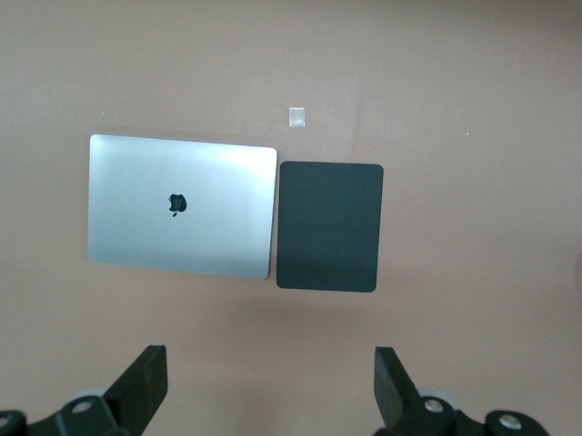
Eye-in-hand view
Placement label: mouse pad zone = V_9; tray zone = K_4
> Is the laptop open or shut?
Shut.
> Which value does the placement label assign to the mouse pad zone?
The placement label assigns V_9 to the mouse pad zone.
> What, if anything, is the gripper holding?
The gripper is not holding anything.
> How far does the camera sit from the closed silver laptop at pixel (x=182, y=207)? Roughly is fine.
57 cm.
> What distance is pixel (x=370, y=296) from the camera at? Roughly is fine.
58 cm.
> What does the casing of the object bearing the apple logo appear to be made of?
The casing appears to be made of metal.
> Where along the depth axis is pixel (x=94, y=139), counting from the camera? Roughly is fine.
56 cm.
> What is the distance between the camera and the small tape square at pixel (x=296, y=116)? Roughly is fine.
55 cm.
